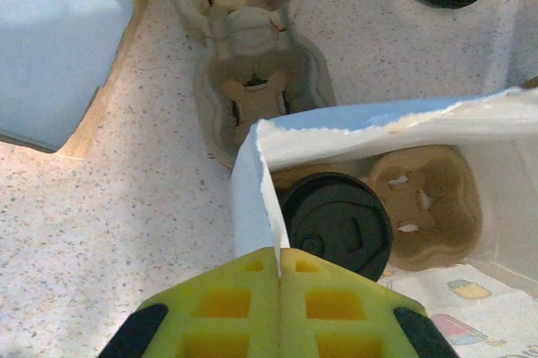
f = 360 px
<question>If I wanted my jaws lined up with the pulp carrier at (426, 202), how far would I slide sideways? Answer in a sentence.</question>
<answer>The off-center distance of the pulp carrier at (426, 202) from the gripper centerline is 13.5 cm to the right.</answer>
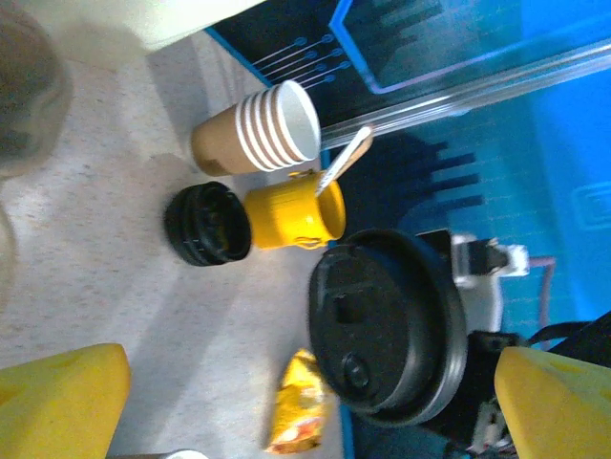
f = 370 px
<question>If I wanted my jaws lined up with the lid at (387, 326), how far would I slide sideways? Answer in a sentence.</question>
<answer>The off-center distance of the lid at (387, 326) from the gripper centerline is 3.0 cm to the right.</answer>
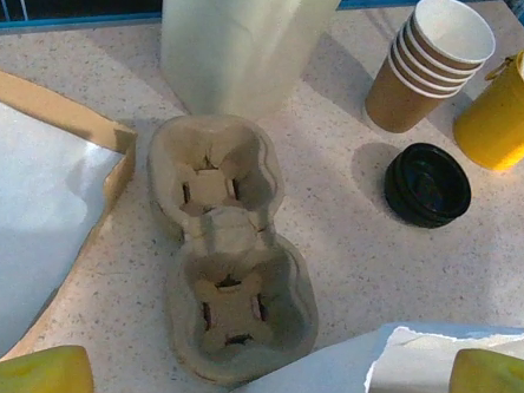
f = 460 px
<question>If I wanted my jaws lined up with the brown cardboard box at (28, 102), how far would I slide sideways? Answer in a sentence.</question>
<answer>The off-center distance of the brown cardboard box at (28, 102) from the gripper centerline is 21.9 cm to the left.</answer>
